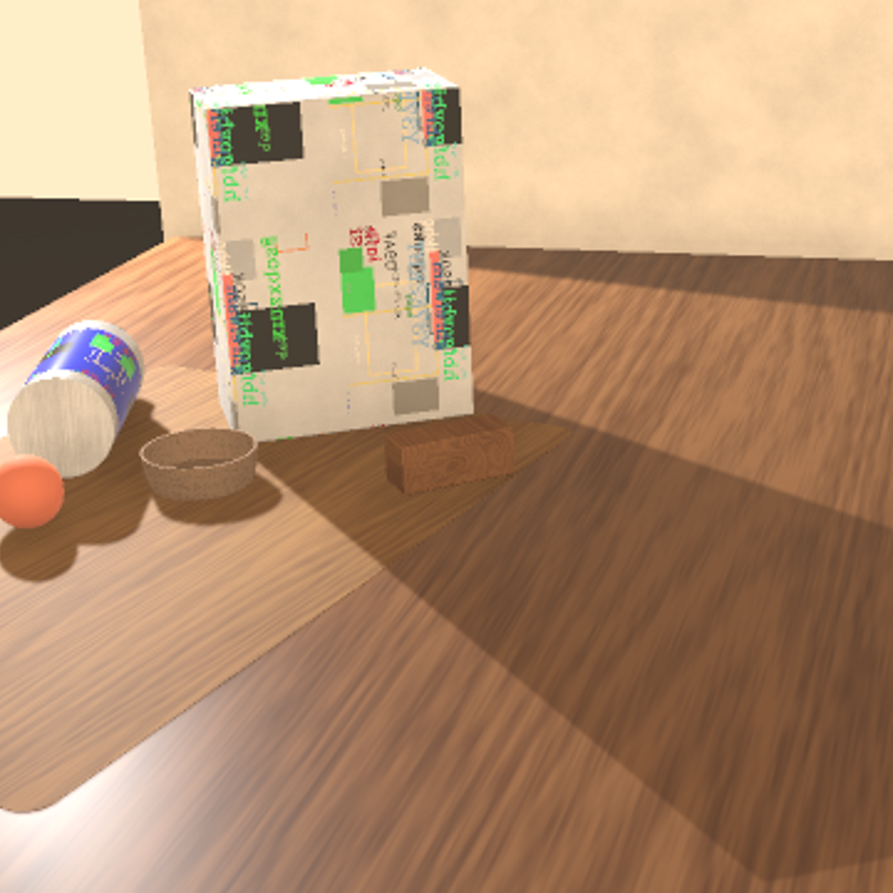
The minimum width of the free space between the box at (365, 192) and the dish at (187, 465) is 2.5 cm.
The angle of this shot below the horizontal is 21 deg.
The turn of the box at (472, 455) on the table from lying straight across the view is 23 deg.
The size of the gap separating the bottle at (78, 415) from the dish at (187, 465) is 2.2 cm.
